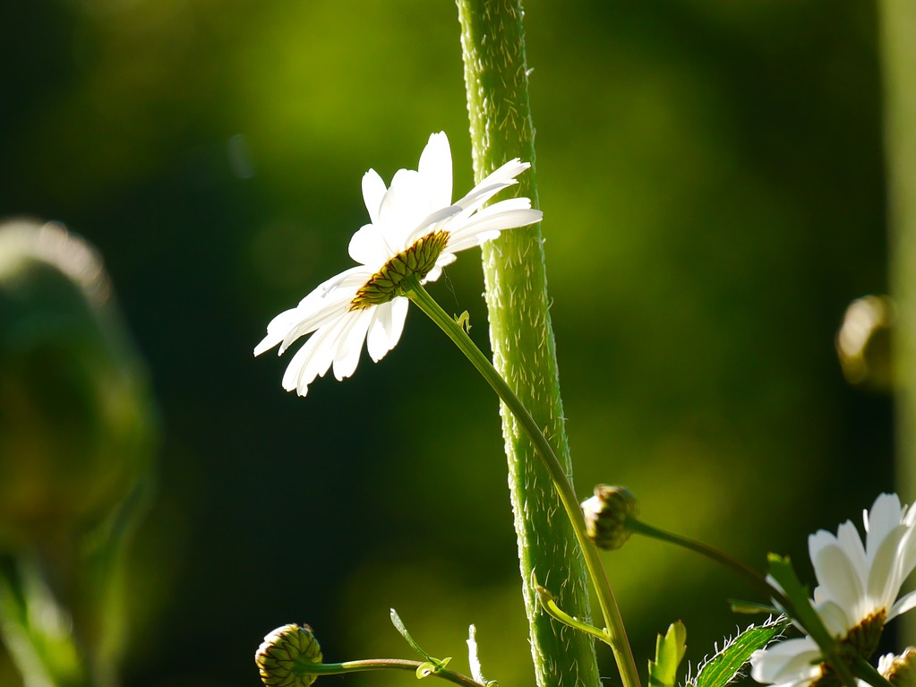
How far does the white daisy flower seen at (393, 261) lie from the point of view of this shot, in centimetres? 21.2 cm
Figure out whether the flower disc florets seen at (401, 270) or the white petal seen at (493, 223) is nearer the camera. The white petal
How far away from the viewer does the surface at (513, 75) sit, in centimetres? 18.4 cm
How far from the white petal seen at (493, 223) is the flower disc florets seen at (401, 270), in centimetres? 3.0 cm
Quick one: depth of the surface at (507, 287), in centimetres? 18.6 cm
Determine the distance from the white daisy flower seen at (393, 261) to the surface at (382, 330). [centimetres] 1.6 cm
